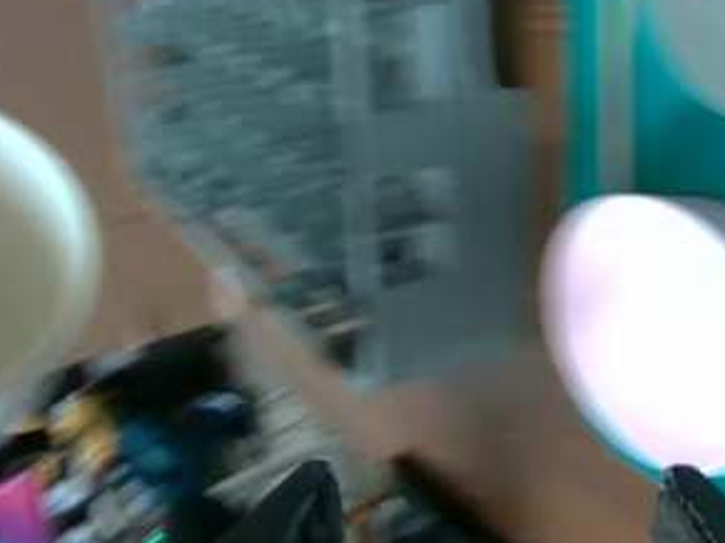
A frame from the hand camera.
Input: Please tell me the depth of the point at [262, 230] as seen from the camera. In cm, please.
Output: 67.6 centimeters
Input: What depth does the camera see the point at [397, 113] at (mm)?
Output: 399 millimeters
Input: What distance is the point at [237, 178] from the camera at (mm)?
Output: 733 millimeters
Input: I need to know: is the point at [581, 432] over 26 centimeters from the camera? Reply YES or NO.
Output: YES
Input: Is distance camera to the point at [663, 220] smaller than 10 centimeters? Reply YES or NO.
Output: NO
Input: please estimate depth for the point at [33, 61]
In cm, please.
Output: 89.7 centimeters
